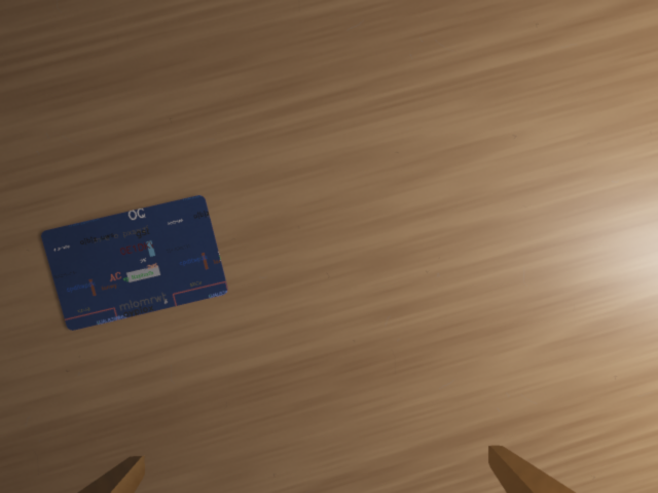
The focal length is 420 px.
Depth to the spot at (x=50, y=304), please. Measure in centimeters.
Roughly 21.8 cm from the viewpoint.
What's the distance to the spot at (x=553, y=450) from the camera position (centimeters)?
23.7 cm, roughly.
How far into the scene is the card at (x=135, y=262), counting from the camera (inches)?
8.6 in from the camera.
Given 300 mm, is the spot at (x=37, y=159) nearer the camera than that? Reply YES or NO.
YES
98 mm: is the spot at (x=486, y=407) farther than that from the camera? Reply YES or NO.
YES
